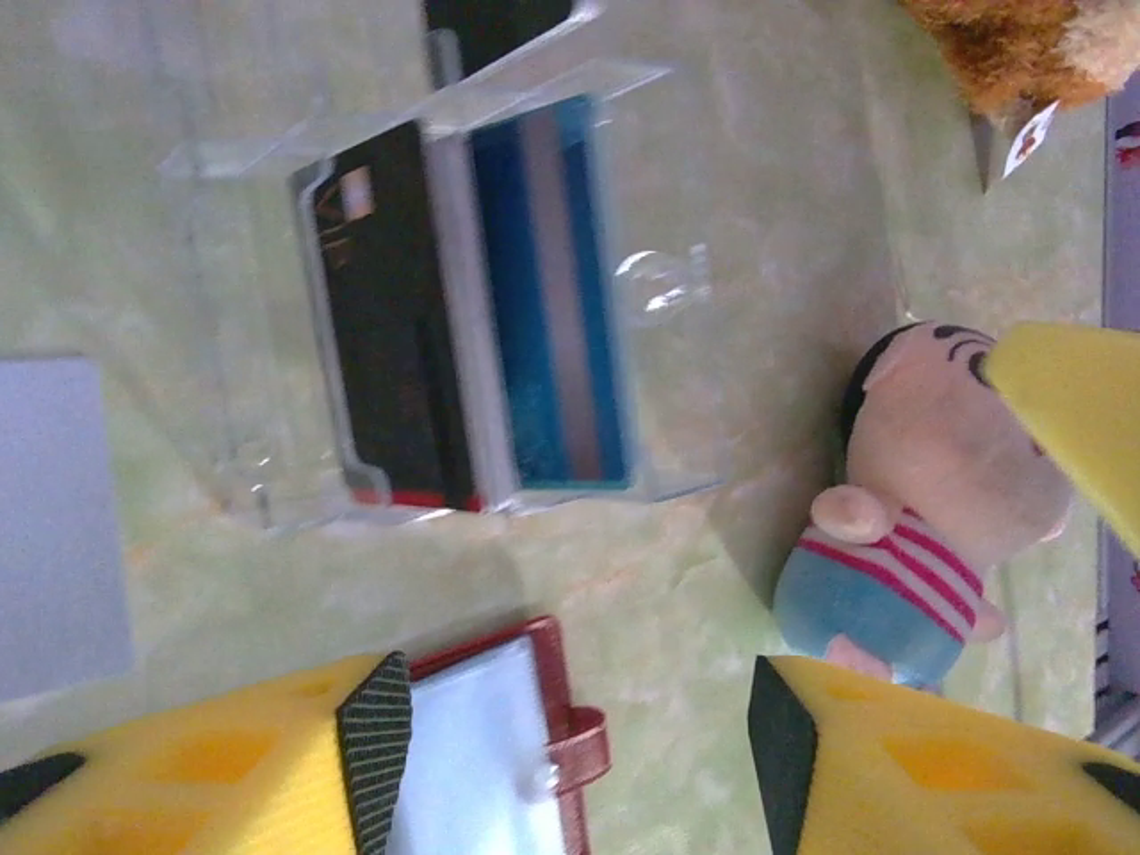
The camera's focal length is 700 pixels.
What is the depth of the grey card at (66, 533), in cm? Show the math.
True span: about 8.7 cm
Edges: (66, 357), (66, 686)
Span in the image = 686 - 357 = 329 px
Distance from the camera = focal length * true span / span in the image = 700 * 8.7 / 329 = 18.5 cm
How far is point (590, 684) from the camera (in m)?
0.28
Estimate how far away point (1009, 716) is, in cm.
47.4
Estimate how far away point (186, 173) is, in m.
0.19
